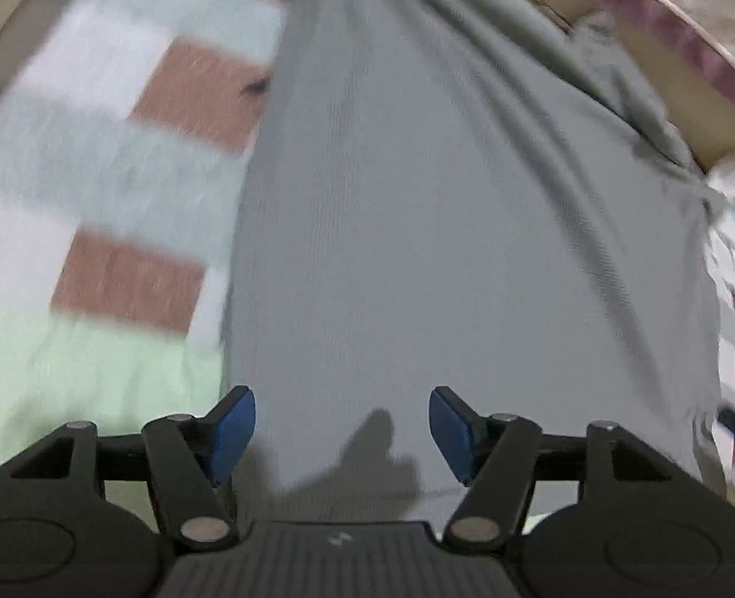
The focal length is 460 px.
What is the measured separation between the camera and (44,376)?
16.1 centimetres

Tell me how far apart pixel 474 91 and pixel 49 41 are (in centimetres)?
30.3

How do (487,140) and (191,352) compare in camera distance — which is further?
(487,140)

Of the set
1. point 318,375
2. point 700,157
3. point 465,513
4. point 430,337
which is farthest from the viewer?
point 700,157

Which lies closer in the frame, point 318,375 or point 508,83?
point 318,375

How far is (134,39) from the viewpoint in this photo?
21.4 cm

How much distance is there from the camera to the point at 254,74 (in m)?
0.246

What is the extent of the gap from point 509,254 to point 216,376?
0.209 m

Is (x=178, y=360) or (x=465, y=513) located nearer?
(x=465, y=513)

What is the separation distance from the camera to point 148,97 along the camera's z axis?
0.697 ft

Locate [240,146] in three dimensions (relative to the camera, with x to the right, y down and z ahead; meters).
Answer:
(-0.068, -0.083, 0.234)

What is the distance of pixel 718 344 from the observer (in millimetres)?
504

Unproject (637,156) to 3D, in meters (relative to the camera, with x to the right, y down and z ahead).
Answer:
(0.315, -0.161, 0.449)

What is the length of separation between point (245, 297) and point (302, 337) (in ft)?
0.113

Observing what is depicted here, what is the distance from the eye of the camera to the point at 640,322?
38.3 cm

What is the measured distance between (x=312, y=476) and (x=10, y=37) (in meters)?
0.301

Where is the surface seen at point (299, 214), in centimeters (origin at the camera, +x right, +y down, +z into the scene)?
(-3.6, -4.5, 23.9)

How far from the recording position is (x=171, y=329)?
0.197 metres

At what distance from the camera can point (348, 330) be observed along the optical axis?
240mm

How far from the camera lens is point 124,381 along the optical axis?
18.0 cm

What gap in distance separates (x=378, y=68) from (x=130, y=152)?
0.576ft

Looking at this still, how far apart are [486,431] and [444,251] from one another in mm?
187

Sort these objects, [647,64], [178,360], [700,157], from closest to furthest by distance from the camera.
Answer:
[178,360] → [647,64] → [700,157]
